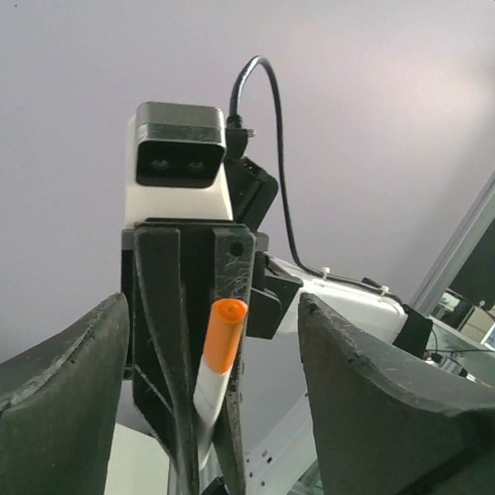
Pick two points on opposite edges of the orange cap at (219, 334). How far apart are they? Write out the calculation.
Real span ≈ 1.2 cm
Opposite edges: (207, 331), (239, 339)
Span in the image = sqrt((239 - 207)^2 + (339 - 331)^2) = 33 px
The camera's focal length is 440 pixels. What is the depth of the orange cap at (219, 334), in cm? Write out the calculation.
Depth = focal length * real span / span in the image = 440 * 1.2 / 33 = 16.0 cm
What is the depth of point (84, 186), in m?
0.750
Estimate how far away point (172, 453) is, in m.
0.208
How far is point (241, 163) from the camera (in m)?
0.296
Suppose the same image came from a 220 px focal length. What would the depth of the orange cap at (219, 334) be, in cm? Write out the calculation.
Depth = focal length * real span / span in the image = 220 * 1.2 / 33 = 8.0 cm
